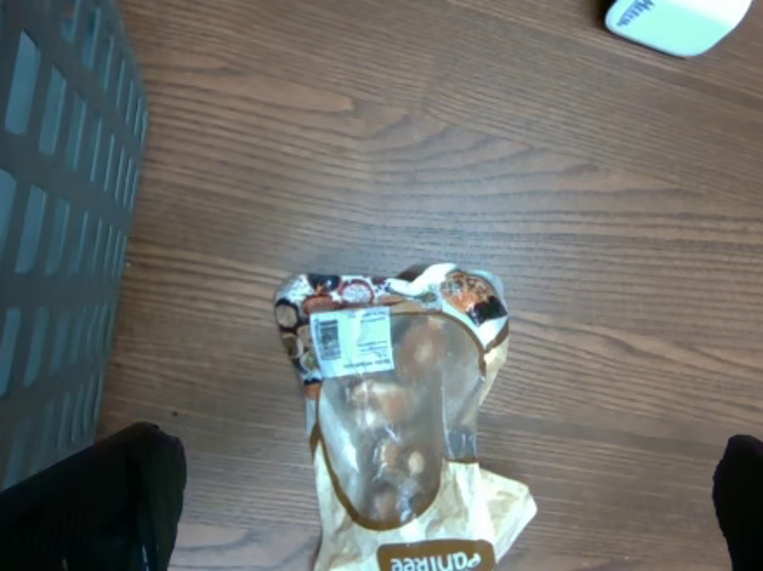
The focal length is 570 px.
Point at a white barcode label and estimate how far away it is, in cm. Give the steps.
Position in the image: (351, 333)
Edges: (315, 346), (390, 338)
Size in the image = √((390 - 315)² + (346 - 338)²) = 75 px
Real size ≈ 4.6 cm
Distance from the camera = focal length × real size / size in the image = 570 × 4.6 / 75 = 35.0 cm
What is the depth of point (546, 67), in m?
0.42
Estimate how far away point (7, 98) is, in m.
0.14
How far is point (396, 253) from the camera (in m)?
0.38
